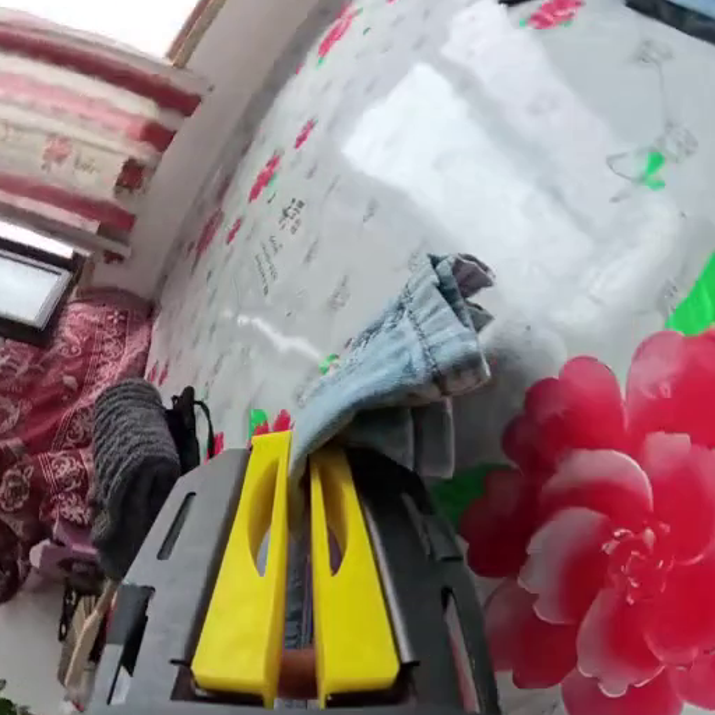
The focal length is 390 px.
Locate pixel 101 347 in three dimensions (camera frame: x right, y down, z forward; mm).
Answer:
(-1047, -87, 1406)

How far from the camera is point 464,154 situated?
1.277 ft

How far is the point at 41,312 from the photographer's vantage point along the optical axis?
1359 mm

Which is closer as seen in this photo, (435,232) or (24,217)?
(435,232)

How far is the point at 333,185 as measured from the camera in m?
0.62

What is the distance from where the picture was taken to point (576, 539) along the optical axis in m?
0.18

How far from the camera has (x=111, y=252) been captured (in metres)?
1.50

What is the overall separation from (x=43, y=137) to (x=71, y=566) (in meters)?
1.64

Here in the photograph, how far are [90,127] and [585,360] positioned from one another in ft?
5.81

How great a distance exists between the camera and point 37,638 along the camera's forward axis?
81.5 cm

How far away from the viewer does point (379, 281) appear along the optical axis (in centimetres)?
42.3

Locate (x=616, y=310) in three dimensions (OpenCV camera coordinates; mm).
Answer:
(159, -35, 220)

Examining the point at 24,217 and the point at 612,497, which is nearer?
the point at 612,497

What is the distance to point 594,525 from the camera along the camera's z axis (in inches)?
7.14

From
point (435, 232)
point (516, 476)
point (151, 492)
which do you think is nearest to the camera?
point (516, 476)

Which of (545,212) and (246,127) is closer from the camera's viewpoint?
(545,212)

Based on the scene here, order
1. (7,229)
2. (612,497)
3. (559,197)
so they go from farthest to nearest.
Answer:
1. (7,229)
2. (559,197)
3. (612,497)

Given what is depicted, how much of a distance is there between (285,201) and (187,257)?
835 mm

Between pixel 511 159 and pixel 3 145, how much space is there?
1.80 metres

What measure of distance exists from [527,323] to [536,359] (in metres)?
0.03

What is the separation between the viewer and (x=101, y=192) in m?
1.34

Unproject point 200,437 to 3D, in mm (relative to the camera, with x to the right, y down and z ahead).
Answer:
(-290, 143, 673)

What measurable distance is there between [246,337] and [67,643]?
109.0 centimetres
